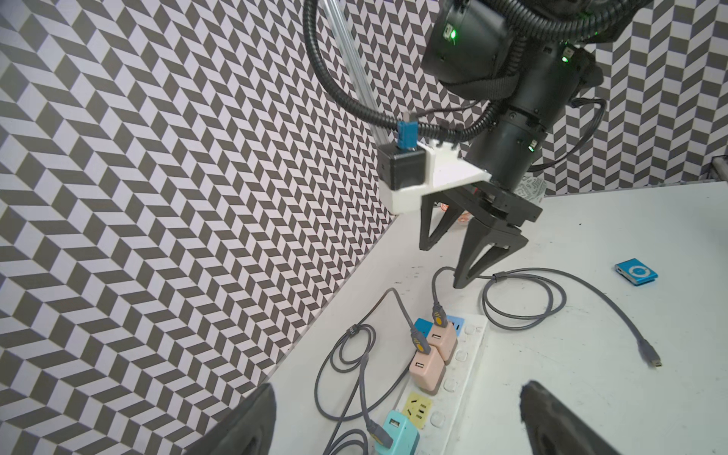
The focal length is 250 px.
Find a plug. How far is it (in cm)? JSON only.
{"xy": [428, 364], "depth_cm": 32.6}
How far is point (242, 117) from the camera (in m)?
0.482
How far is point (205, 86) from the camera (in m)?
0.436
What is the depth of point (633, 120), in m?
0.503
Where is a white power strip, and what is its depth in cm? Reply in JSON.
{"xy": [441, 421], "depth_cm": 30.9}
